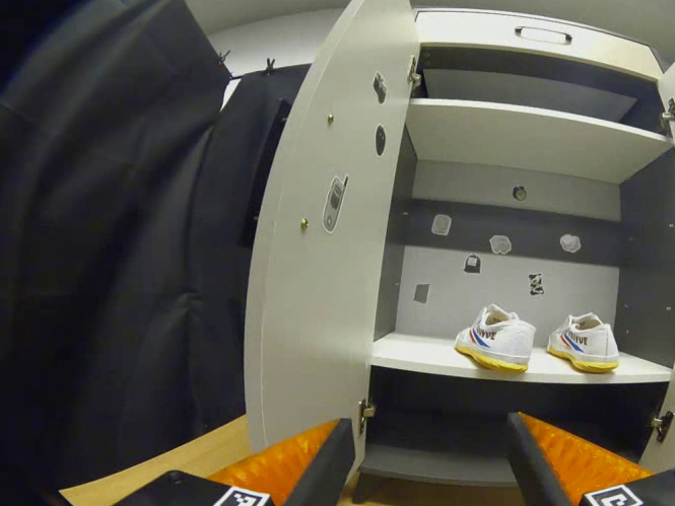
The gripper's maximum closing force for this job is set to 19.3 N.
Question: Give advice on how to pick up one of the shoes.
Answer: Grip it gently by the heel or the sides and lift it straight up before pulling it out, so it doesn't hit the cabinet or the other shoe.

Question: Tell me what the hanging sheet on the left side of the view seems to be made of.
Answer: It seems to be made of dark, wrinkled fabric.

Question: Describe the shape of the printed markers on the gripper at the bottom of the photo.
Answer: Flat squares

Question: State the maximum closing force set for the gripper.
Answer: The maximum closing force is set to 19.3 N.

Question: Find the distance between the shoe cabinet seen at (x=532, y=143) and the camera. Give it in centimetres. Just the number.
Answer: 50.8

